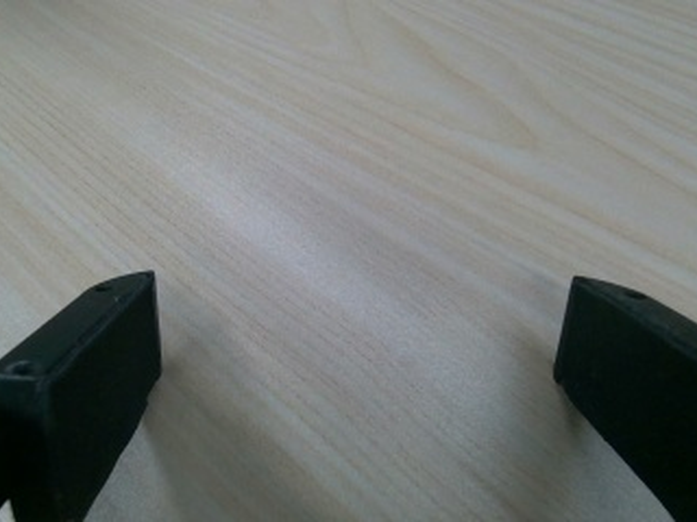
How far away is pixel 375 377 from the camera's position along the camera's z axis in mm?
103

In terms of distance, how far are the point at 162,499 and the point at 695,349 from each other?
0.300ft

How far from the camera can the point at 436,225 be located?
0.12m

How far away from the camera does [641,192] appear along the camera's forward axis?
13.1 cm

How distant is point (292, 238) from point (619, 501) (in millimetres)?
87

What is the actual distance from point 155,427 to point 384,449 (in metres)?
0.05

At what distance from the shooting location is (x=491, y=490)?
0.311 feet

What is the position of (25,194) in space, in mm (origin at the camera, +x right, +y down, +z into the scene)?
(-86, -18, 118)

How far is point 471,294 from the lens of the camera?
114mm

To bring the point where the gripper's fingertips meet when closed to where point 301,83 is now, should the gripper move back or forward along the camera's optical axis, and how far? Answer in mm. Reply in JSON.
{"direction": "forward", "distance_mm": 30}

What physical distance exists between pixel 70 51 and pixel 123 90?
27 mm

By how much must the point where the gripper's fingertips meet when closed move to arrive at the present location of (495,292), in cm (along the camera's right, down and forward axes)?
(3.5, 0.1, 0.2)

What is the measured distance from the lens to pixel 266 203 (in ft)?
0.40

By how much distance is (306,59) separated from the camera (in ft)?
0.48

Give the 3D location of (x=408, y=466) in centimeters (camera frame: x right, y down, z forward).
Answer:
(1.2, 4.1, 9.5)

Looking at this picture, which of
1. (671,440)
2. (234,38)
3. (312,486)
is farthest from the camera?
(234,38)

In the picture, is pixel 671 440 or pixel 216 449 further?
pixel 216 449

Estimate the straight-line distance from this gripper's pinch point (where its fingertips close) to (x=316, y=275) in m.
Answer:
0.008

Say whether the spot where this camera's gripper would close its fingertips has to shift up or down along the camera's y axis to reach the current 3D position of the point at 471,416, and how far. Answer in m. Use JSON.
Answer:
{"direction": "down", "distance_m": 0.026}

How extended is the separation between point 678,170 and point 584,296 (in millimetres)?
78

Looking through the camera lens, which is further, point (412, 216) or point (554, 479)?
point (412, 216)

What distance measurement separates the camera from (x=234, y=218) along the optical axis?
0.12 m

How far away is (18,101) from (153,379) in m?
0.10

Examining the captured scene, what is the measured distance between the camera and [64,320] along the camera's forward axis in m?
0.06

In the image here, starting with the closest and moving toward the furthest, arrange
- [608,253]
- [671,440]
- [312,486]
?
[671,440], [312,486], [608,253]

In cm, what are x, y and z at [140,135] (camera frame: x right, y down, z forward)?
(-5.9, -3.6, 12.9)
